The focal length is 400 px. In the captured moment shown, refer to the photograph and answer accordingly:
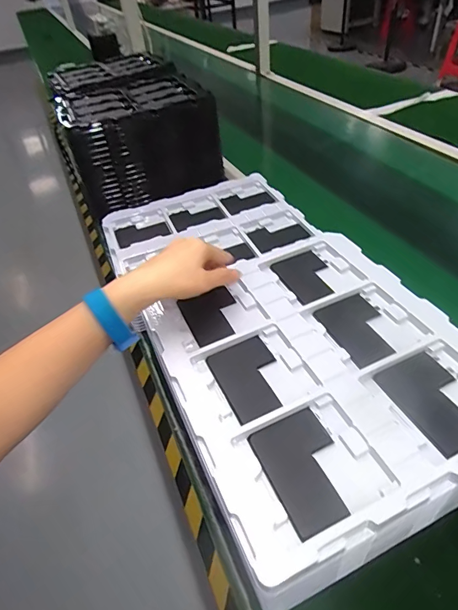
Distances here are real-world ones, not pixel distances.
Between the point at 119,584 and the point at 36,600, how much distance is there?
5.58 inches

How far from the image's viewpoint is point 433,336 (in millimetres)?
394

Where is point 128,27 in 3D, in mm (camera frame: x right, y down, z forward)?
(-325, -895, 1283)

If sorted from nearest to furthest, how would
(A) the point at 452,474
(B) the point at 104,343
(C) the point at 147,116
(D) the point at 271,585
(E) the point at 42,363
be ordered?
(D) the point at 271,585
(A) the point at 452,474
(E) the point at 42,363
(B) the point at 104,343
(C) the point at 147,116

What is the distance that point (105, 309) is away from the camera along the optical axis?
1.219 feet

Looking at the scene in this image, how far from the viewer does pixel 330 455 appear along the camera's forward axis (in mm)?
325

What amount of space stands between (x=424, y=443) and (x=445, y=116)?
3.401ft

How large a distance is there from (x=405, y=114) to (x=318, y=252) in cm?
81.7

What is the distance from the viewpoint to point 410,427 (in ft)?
1.082

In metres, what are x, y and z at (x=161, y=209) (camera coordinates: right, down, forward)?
(-0.126, -0.179, 0.743)

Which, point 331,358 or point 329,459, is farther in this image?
point 331,358

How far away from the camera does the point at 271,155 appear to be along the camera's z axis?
5.536 ft

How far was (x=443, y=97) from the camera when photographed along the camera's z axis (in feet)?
3.650

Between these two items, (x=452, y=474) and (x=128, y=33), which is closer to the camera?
(x=452, y=474)

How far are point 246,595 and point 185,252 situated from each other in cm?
30.8

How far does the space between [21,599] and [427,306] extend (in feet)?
2.550

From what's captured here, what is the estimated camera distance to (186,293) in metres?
0.410

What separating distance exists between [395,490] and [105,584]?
0.680 m

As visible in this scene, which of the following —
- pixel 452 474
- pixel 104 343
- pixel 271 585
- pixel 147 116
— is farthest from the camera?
pixel 147 116

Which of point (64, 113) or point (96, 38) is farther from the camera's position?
point (96, 38)

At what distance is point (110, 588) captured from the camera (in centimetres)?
73.6

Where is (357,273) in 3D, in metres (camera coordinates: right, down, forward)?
(0.155, -0.038, 0.480)

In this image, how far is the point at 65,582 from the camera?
0.702 metres
